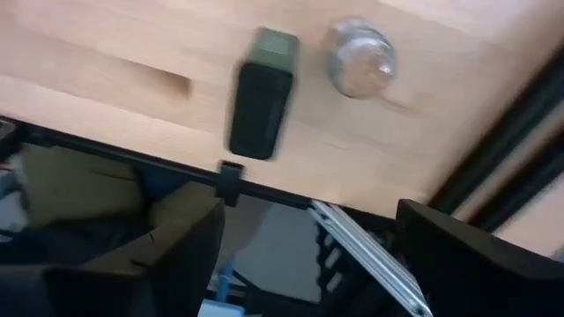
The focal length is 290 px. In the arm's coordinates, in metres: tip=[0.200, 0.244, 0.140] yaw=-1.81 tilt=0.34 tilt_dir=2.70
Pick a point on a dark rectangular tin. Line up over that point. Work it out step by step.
Dark rectangular tin: at (263, 105)
Going straight down, the gripper lands at: (312, 65)
Gap right in the image ≈ -0.027 m
Gap up in the image ≈ 0.009 m (measured in the arm's xy plane; from this camera angle, the point appears below the landing spot)
Image right, in the arm's axes = (cos(yaw), sin(yaw)) = (cos(-1.81), sin(-1.81)) = (-0.237, -0.972)
Image up, in the arm's axes = (-sin(yaw), cos(yaw)) = (0.972, -0.237)
Move = gap right * image right + gap up * image up = -0.027 * (-0.237, -0.972) + 0.009 * (0.972, -0.237) = (0.015, 0.024) m
New position = tip + move = (0.200, 0.244) + (0.015, 0.024) = (0.215, 0.268) m
Distance to move = sqrt(0.015^2 + 0.024^2) = 0.028 m
Lined up already (within 0.02 m)? 0.028 >= 0.02, so no
